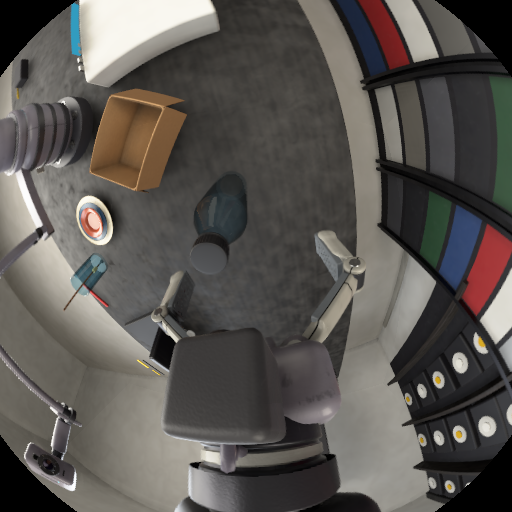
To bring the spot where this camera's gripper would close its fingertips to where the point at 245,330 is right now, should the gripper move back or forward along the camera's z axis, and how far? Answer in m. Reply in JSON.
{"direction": "back", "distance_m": 0.091}

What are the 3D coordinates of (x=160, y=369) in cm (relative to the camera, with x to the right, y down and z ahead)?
(-185.4, 220.3, 286.3)

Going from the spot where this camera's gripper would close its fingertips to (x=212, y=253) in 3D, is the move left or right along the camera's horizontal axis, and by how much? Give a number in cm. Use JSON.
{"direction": "left", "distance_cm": 3.2}

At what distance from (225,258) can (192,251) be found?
0.094ft

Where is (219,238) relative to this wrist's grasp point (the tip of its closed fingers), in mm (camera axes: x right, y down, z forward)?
(-27, -18, 30)

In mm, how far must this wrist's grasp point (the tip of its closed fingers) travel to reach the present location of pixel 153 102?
311

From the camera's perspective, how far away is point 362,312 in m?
2.10

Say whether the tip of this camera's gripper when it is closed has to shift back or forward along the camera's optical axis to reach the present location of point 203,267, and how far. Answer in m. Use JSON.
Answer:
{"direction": "forward", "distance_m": 0.032}

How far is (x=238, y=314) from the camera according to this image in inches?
25.62

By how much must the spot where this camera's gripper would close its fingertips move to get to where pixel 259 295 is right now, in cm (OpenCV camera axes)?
(1.5, 12.5, 47.3)

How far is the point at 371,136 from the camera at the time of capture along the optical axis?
39.74 inches

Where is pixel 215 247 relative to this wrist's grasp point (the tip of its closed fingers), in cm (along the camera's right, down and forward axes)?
(-2.9, -1.0, 2.2)

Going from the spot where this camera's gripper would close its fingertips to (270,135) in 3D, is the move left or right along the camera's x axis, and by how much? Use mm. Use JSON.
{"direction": "right", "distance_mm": 35}

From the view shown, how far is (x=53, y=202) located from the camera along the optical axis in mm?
353

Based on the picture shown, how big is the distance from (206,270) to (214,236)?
3.1 cm

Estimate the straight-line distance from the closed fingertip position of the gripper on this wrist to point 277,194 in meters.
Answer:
0.34

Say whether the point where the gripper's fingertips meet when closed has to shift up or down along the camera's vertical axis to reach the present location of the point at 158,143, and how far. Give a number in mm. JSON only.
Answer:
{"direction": "up", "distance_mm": 199}

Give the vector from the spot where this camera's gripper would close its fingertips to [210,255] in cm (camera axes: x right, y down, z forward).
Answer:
(-3.4, -0.3, 2.6)

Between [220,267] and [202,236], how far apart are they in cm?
3.1

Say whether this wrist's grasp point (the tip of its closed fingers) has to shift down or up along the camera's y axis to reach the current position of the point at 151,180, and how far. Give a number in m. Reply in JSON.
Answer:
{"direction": "up", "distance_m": 0.149}
